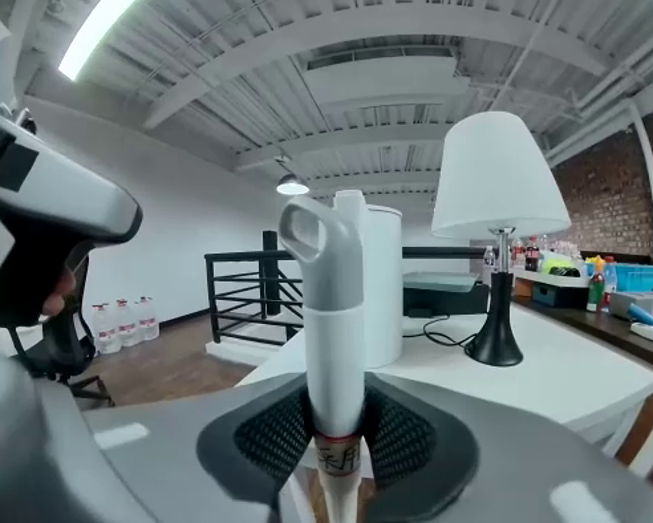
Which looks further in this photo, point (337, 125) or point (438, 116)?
point (337, 125)

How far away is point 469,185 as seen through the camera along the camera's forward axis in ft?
0.696

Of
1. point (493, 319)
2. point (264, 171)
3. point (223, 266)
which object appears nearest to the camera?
point (493, 319)

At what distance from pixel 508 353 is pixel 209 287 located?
2.085 metres

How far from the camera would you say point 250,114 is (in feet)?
8.114

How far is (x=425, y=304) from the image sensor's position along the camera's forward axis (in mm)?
471

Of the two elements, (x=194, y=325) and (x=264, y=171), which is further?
(x=264, y=171)

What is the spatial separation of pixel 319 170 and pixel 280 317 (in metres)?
3.399

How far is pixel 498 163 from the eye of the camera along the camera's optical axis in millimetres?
182

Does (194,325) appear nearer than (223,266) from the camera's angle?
Yes

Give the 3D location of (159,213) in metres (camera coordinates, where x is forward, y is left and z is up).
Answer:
(2.299, 2.267, 0.679)

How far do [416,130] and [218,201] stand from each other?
3.404m

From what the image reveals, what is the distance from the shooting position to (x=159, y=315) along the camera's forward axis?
7.561 feet

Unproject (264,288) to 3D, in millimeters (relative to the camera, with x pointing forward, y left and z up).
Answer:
(2550, 806, -349)

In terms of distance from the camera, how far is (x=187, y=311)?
2756mm

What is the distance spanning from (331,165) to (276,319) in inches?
132.96

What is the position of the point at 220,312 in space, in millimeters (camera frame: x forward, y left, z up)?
(1864, 1064, -500)

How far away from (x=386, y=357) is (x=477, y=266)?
21.176ft

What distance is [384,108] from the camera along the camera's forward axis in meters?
2.327

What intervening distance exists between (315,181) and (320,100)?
3069 mm

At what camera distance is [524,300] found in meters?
0.559

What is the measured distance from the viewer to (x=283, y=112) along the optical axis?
248.1 cm

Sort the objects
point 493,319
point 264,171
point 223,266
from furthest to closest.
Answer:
point 264,171
point 223,266
point 493,319
